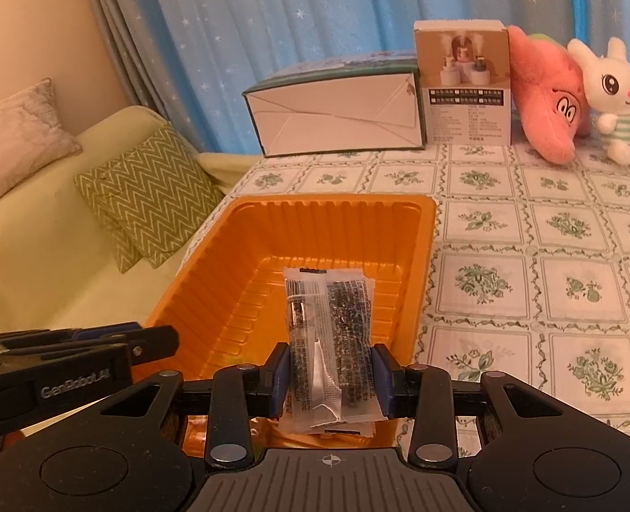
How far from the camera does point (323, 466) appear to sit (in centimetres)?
5.3

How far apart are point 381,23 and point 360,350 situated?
84.8 cm

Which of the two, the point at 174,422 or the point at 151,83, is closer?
the point at 174,422

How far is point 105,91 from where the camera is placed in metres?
1.21

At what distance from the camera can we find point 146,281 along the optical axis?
1.01 m

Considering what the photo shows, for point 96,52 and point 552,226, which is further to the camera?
point 96,52

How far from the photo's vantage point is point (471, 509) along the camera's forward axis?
0.04 metres

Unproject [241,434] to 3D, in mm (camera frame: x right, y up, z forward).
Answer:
(-15, -36, 63)

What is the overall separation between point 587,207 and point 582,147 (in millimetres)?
176

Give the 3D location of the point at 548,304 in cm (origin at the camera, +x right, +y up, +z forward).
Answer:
(20.5, -4.1, 25.7)

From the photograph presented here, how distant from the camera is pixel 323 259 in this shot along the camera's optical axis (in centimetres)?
37.0

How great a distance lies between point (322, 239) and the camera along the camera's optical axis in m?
0.36

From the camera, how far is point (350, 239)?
34.6cm

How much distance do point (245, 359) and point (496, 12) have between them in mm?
771

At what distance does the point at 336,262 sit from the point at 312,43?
2.351 ft

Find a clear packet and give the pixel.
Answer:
[329, 319]

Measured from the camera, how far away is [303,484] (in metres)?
0.05
